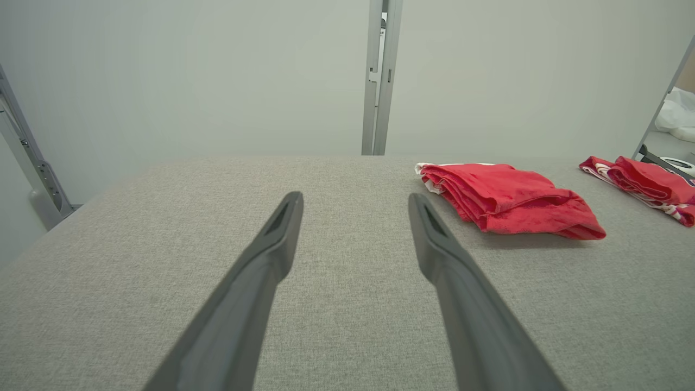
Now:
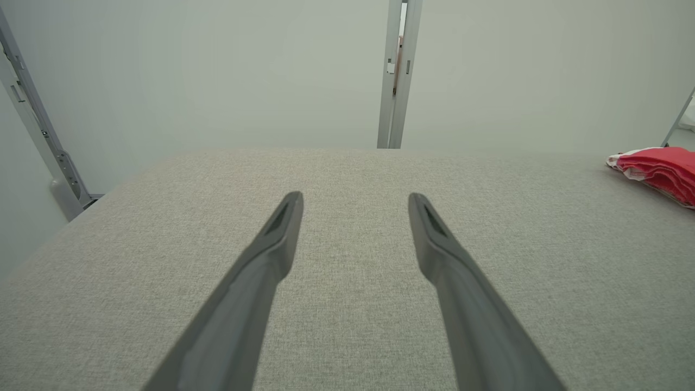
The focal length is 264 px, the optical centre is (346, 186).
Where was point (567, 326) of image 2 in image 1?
[529, 324]
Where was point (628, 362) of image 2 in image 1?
[588, 359]
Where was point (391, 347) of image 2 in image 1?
[357, 349]
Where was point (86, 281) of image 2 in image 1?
[59, 291]
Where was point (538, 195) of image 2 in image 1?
hidden
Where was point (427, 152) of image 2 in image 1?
[406, 159]
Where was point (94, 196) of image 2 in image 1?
[75, 207]
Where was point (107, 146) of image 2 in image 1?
[89, 156]
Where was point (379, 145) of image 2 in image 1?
[363, 152]
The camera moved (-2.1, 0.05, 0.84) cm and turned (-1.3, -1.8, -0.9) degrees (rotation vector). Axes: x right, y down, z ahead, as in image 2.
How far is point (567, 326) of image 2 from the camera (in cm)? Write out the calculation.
Match in image 1: (529, 324)
Lens distortion: too large to triangulate
Depth by eye ≈ 21.2 cm
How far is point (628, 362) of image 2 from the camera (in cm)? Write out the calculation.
Match in image 1: (588, 359)
Lens distortion: too large to triangulate
Depth by eye ≈ 19.0 cm
